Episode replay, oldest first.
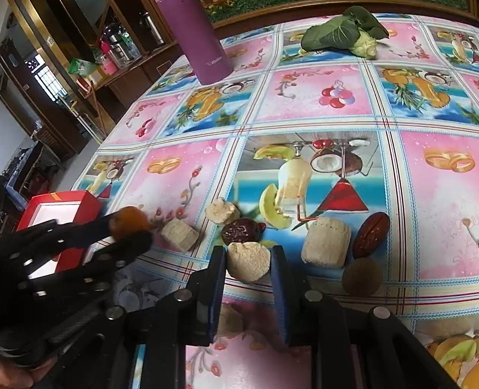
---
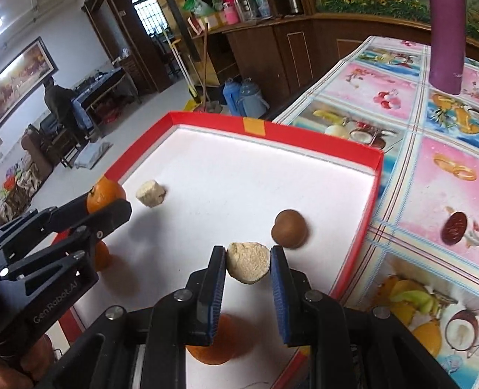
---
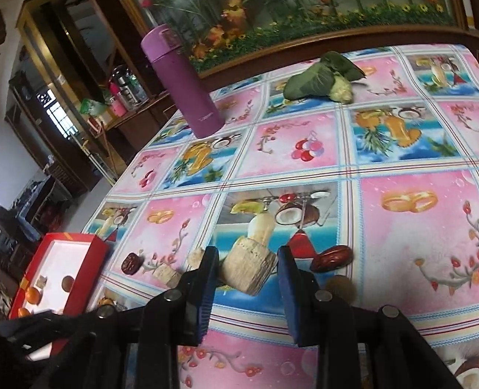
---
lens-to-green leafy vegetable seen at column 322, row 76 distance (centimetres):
29.9
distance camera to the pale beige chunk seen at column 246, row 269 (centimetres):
11.2
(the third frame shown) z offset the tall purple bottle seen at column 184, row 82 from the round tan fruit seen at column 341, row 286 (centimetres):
22.6
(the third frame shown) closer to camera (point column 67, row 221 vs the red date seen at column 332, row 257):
red date seen at column 332, row 257
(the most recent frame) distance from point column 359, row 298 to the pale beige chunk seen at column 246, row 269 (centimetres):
8.4
